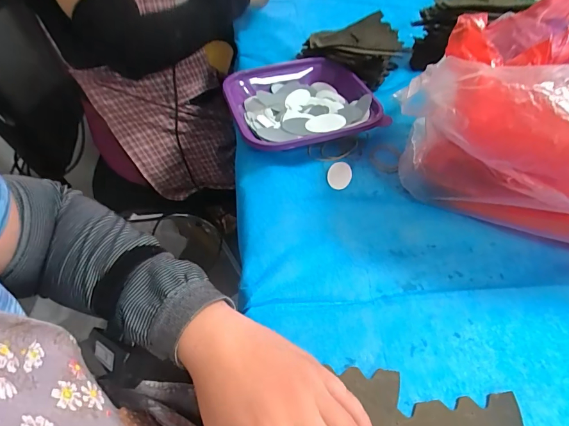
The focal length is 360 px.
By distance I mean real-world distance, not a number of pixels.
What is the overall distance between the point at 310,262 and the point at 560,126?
230 mm

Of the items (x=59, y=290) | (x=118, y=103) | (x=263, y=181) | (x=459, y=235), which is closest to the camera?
(x=59, y=290)

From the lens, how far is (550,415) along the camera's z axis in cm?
26.8

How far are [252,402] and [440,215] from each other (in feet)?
0.896

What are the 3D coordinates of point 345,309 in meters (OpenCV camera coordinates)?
(0.055, 0.087, 0.325)

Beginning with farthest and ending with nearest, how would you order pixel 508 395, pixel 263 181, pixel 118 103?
1. pixel 118 103
2. pixel 263 181
3. pixel 508 395

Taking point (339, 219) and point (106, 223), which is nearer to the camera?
point (106, 223)

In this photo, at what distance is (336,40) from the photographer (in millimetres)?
570

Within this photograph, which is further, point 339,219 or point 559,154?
point 339,219

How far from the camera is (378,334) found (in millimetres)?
309

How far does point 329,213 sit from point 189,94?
515mm

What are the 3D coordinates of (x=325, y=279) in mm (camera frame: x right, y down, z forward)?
(39, 63, 345)

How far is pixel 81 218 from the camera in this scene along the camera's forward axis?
33.3 cm

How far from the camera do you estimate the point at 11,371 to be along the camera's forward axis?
19.6 centimetres

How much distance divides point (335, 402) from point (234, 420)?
0.223 feet

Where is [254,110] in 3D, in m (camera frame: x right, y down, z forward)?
(-0.042, -0.143, 0.507)

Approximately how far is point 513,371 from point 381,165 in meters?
0.260

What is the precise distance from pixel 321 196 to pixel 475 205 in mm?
157

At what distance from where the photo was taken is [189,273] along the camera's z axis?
30.7 centimetres

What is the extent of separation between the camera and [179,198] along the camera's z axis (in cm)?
85.4

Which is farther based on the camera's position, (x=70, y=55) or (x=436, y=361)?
(x=70, y=55)

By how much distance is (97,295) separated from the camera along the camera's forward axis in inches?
12.05

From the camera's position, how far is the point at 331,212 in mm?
394
